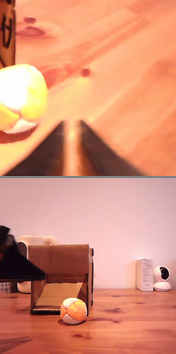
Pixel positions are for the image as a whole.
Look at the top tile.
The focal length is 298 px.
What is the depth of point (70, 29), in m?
0.368
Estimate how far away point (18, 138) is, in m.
0.243
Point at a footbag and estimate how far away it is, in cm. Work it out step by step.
Pixel: (12, 98)
Edges: (1, 68), (23, 131)
Size in pixels = sqrt((23 - 1)^2 + (131 - 68)^2) = 67 px
Real size ≈ 5.1 cm
Depth = focal length * real size / size in pixels = 298 * 5.1 / 67 = 22.7 cm
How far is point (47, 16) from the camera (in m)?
0.386
